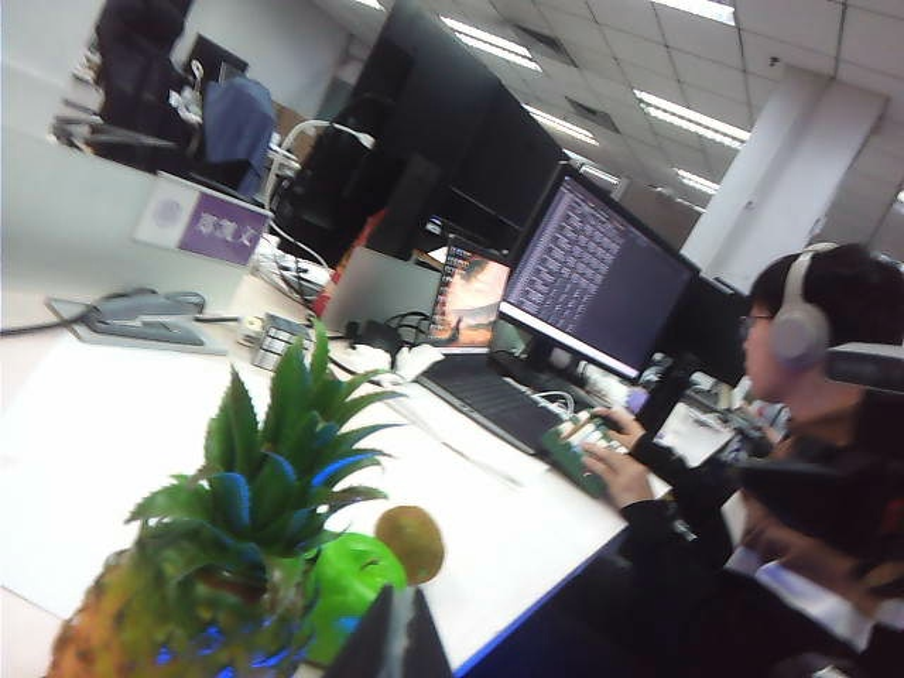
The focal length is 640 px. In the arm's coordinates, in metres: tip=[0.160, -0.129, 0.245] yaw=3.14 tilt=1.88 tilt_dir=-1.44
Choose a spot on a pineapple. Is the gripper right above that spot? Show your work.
Pineapple: at (213, 565)
Where the gripper would land: below the image
Gap right in the image: about -0.051 m
Gap up in the image: about 0.153 m
Image right, in the arm's axes = (cos(yaw), sin(yaw)) = (cos(3.14), sin(3.14)) = (-1.000, 0.002)
Image up, in the arm's axes = (-sin(yaw), cos(yaw)) = (-0.002, -1.000)
Move = gap right * image right + gap up * image up = -0.051 * (-1.000, 0.002) + 0.153 * (-0.002, -1.000) = (0.051, -0.153) m
Goal = tip + move = (0.160, -0.129) + (0.051, -0.153) = (0.211, -0.282) m
Length of the move = sqrt(0.051^2 + (-0.153)^2) = 0.161 m
Lined up (within 0.02 m)? 0.161 >= 0.02, so no
